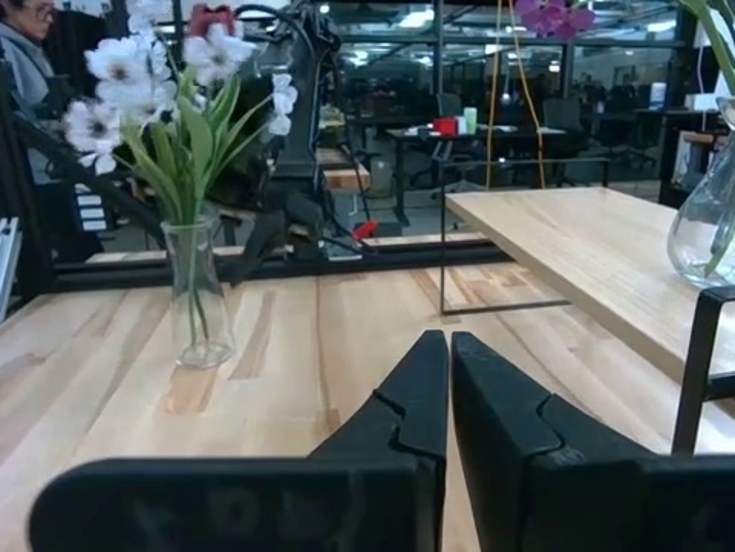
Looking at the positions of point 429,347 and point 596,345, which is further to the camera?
point 596,345

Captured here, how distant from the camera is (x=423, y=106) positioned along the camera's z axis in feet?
12.790

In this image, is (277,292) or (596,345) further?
(277,292)

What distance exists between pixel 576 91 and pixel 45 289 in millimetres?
4197

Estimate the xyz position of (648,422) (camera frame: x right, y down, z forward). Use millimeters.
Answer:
(226, 118, 381)

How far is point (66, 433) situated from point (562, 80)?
171.14 inches

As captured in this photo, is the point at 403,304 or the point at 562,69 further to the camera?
the point at 562,69

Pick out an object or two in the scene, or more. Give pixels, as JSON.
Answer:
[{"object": "person", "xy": [31, 60]}]

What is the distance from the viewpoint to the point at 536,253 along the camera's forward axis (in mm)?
332

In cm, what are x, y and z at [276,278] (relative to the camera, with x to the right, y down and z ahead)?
(-13.0, 0.3, 74.0)

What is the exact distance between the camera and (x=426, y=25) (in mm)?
3813

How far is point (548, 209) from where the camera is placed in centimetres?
45.9

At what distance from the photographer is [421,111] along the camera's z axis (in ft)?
12.805

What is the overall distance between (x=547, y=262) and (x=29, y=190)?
0.654 metres

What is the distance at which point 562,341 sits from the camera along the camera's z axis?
515 millimetres

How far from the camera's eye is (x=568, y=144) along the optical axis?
4.036 m

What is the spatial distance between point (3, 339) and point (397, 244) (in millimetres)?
507

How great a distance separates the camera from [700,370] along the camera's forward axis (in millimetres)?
178
